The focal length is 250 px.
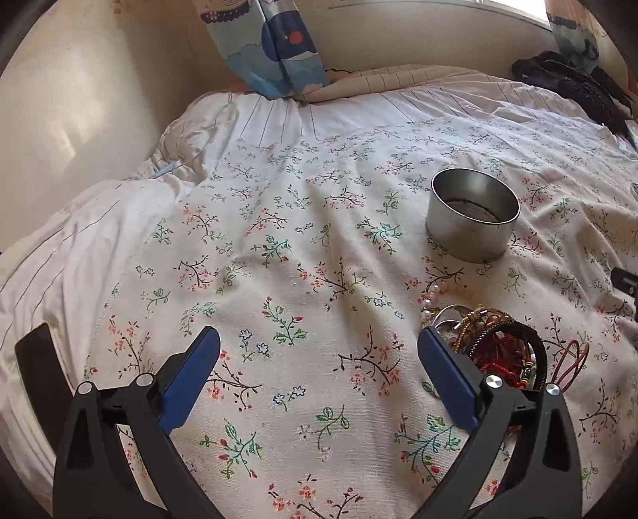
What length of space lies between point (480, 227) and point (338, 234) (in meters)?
0.14

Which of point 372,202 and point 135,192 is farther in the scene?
point 135,192

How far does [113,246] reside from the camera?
0.22m

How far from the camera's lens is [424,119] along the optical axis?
47.8cm

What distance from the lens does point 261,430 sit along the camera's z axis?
0.445 feet

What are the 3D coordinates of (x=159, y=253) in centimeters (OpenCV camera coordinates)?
(-19.1, -0.8, 25.5)

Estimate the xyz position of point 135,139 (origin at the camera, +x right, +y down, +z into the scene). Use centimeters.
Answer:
(-57.6, -38.2, 55.3)

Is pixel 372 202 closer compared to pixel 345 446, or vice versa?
pixel 345 446

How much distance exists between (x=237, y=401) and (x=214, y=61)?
128.3 cm

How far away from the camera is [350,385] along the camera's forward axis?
0.16 metres

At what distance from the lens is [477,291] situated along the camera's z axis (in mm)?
181

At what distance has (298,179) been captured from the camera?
0.40 metres

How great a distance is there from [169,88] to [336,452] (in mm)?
1136

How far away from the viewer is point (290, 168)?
0.40m

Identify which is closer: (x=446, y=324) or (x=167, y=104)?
(x=446, y=324)

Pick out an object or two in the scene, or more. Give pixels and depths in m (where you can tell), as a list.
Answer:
- blue curtain [275, 48]
- floral cloth [299, 240]: 0.289 m
- open round metal tin [473, 216]

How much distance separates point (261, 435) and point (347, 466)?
0.06m

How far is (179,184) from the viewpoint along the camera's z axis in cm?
38.7
